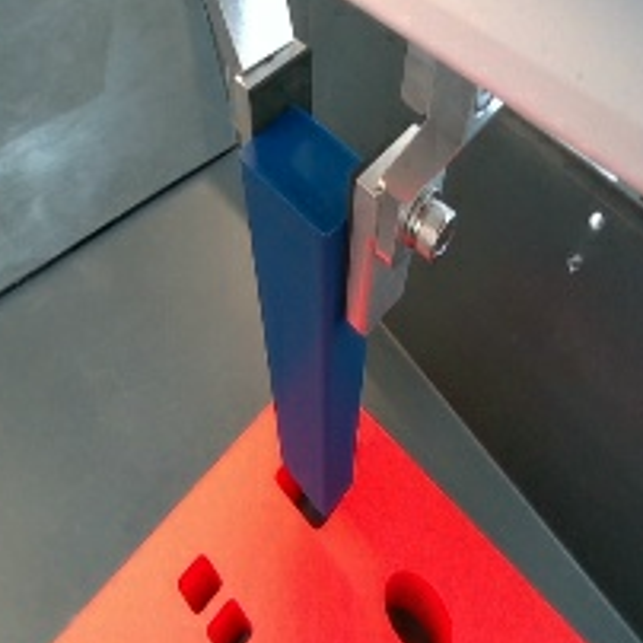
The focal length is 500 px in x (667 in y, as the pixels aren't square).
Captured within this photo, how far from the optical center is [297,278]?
0.464ft

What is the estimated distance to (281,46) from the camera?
132 millimetres

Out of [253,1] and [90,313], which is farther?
[90,313]

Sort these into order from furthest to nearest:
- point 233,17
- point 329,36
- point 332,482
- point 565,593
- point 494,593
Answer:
point 329,36
point 565,593
point 494,593
point 332,482
point 233,17

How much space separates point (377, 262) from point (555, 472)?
23.1 cm

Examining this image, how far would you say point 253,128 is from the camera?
5.18 inches

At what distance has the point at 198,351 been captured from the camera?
0.382m

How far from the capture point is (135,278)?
419 mm

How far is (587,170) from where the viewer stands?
0.256m

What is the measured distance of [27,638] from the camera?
28.6cm

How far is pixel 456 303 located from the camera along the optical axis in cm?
33.5

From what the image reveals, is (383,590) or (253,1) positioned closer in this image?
(253,1)

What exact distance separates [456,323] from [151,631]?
0.763 ft

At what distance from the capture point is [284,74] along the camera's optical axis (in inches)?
5.16

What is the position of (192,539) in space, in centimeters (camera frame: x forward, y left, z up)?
(26.4, 7.0, -8.9)

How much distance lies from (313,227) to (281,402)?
3.58 inches

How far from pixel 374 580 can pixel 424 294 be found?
0.160 meters

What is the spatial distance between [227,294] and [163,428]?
0.329 feet

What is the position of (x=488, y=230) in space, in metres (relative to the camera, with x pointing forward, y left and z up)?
(0.305, -0.100, 0.041)

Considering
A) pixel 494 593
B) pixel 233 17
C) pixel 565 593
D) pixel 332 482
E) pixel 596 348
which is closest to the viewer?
pixel 233 17

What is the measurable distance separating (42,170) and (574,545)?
461 mm

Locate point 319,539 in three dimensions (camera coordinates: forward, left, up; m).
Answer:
(0.263, 0.001, -0.088)
